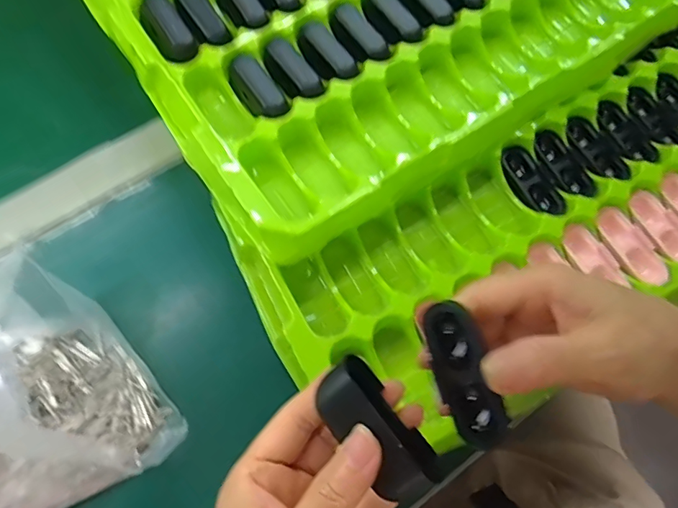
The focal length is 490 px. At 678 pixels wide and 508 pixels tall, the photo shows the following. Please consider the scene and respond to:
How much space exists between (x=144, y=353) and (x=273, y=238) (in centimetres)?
11.6

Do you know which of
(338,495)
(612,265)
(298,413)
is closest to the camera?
(338,495)

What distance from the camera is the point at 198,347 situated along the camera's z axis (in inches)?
13.34

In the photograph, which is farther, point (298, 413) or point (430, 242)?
point (430, 242)

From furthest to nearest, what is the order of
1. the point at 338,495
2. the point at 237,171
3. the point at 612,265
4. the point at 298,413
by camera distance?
the point at 612,265 → the point at 237,171 → the point at 298,413 → the point at 338,495

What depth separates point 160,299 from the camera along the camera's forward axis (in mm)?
345

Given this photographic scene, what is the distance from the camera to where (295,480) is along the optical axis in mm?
228

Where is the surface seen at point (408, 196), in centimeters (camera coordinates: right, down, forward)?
(5.0, -4.1, 35.2)

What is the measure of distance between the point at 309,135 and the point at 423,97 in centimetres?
9.7

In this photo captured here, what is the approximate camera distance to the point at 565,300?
23.0 centimetres

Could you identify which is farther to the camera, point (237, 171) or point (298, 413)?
point (237, 171)

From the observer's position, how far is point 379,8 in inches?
15.31

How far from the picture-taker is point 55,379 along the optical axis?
1.049 ft

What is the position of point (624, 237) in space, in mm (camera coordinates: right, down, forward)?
(209, -12, 361)

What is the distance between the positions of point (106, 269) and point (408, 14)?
11.63 inches

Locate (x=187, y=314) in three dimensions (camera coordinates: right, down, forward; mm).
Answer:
(-105, 42, 340)

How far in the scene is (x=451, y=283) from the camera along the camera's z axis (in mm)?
332

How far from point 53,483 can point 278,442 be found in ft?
0.525

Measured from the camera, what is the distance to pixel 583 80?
0.382 metres

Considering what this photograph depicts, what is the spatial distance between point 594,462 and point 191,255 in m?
0.425

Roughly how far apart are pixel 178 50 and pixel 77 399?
9.68 inches

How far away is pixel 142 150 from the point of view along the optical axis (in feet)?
1.257

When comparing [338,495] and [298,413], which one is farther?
[298,413]
